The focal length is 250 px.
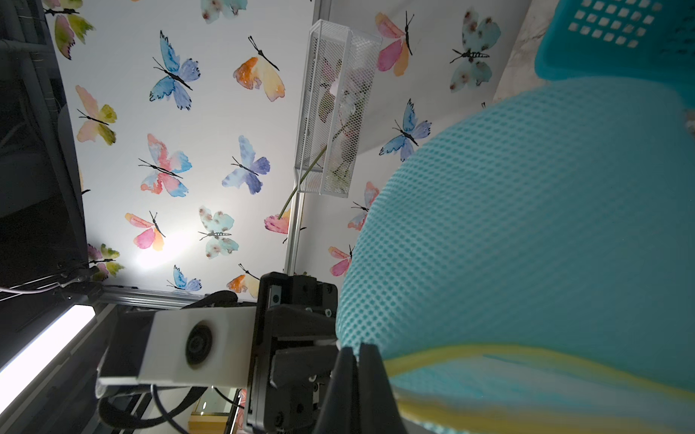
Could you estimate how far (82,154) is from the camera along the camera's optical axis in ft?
2.07

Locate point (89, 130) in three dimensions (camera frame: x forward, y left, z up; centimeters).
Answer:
(61.2, 61.4, 19.2)

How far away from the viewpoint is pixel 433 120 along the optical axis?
0.62 metres

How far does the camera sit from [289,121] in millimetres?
619

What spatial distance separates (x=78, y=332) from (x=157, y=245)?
0.24m

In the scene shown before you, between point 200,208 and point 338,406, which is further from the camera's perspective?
point 200,208

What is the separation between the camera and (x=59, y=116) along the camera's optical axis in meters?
1.73

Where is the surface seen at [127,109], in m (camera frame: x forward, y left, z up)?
(0.599, 0.513, 0.232)

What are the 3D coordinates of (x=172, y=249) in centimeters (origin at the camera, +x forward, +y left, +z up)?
(74.0, 50.6, -8.7)

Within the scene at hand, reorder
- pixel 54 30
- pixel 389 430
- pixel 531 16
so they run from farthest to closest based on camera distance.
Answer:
1. pixel 54 30
2. pixel 531 16
3. pixel 389 430

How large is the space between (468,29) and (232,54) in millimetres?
514

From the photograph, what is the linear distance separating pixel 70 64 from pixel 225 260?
1.736ft

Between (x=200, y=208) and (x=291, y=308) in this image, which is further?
(x=200, y=208)

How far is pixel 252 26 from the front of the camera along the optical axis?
0.54 meters

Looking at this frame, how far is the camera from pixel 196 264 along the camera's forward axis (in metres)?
0.76

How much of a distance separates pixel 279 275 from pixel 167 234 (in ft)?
2.25

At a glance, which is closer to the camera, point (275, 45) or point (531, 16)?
point (531, 16)

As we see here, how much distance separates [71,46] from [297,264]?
67.8cm

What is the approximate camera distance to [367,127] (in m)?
0.63

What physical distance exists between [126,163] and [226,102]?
12.00 inches

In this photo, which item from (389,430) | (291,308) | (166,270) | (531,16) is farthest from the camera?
(166,270)

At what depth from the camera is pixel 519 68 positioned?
470 mm

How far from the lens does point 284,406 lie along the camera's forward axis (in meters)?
0.15
